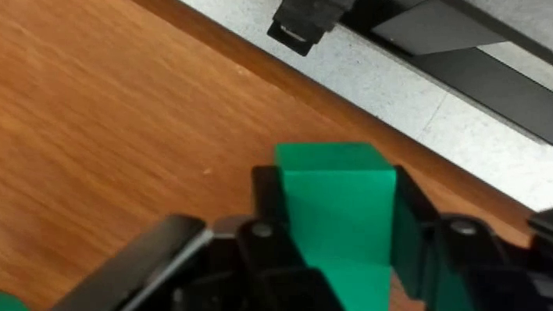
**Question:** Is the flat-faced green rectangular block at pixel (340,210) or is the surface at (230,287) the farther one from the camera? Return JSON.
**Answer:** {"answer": "flat-faced green rectangular block at pixel (340,210)"}

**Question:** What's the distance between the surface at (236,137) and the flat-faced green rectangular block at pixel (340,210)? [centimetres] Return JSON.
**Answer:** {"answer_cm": 5.6}

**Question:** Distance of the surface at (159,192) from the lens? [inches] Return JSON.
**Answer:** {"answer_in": 7.8}

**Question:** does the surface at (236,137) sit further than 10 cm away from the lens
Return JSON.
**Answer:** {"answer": true}

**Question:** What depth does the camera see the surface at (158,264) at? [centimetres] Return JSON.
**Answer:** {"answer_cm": 11.0}

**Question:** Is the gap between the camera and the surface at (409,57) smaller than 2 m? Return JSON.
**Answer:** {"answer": true}

